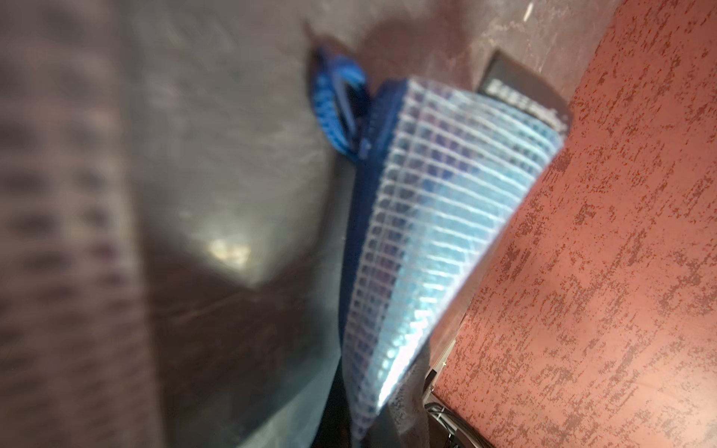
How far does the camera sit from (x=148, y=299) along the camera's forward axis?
0.036 metres

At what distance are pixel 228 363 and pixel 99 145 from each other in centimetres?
4.5

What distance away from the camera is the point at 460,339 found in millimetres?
676

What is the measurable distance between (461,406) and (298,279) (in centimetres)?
85.1

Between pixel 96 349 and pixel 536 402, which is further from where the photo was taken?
pixel 536 402

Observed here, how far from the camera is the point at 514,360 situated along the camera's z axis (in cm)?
60.1

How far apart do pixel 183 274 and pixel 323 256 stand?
0.106 ft

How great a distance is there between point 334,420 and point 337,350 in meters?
0.033

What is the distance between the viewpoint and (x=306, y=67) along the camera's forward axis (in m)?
0.041

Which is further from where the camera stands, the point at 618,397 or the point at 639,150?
the point at 618,397

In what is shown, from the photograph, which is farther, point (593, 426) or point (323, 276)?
point (593, 426)

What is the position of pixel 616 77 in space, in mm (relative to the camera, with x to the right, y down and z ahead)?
(455, -237, 437)

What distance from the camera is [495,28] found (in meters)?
0.090

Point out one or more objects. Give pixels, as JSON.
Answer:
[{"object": "bag", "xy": [427, 232]}]

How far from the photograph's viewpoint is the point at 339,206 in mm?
62

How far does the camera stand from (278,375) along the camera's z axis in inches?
2.80

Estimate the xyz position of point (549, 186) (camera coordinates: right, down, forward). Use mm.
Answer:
(397, -68, 514)

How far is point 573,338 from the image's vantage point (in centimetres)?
52.5
